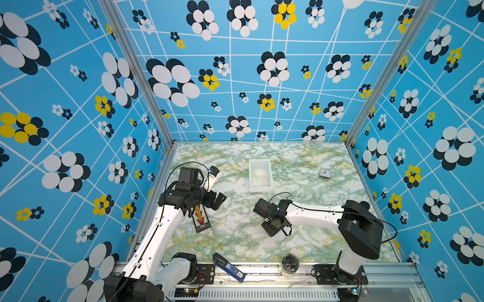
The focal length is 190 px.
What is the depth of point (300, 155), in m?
1.156
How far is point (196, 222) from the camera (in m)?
0.876
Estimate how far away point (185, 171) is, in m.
0.595
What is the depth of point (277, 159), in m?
1.139
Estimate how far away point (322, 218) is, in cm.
51.2
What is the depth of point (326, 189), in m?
1.005
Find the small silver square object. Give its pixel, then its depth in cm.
(325, 173), 104.2 cm
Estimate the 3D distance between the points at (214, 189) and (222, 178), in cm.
8.3
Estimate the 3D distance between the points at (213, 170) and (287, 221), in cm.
31.8
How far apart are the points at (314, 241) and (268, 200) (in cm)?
27.8
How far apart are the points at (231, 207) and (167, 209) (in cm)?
47.0
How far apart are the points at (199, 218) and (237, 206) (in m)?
0.192
